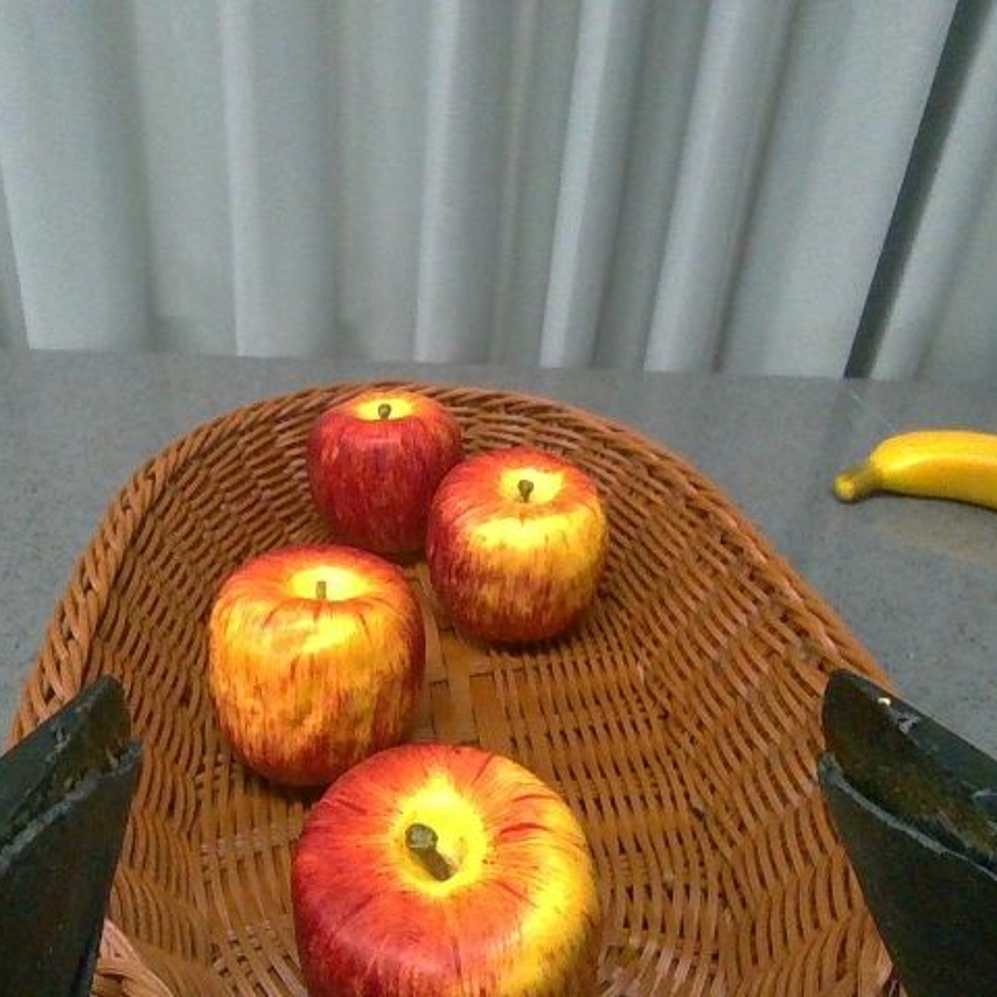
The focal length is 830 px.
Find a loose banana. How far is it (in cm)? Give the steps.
Location: (958, 468)
Opposite edges: (943, 499), (953, 429)
Span in the image = √((953 - 943)² + (499 - 429)²) = 71 px
True span ≈ 4.1 cm
Distance from the camera = focal length · true span / span in the image = 830 · 4.1 / 71 = 47.9 cm
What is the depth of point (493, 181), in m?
0.606
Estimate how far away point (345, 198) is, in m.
0.624
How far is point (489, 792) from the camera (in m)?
0.187
